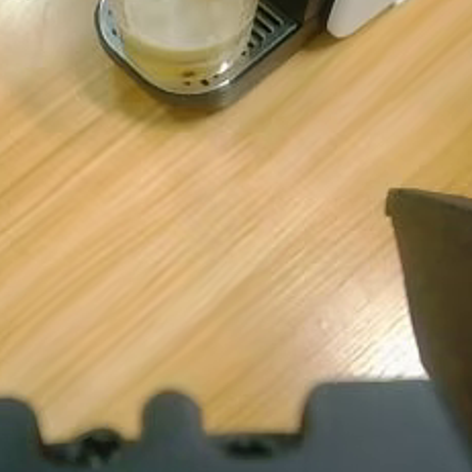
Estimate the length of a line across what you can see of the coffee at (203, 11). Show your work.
True span ≈ 5.5 cm
Edges: (121, 11), (252, 11)
Span in pixels = 252 - 121 = 131 px
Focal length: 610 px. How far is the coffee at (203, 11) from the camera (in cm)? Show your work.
Distance = focal length × true span / span in pixels = 610 × 5.5 / 131 = 25.6 cm
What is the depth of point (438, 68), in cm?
30.5
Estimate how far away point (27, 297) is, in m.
0.273
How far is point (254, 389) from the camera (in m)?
0.259
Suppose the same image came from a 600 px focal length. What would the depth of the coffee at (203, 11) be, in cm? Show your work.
Distance = focal length × true span / span in pixels = 600 × 5.5 / 131 = 25.2 cm
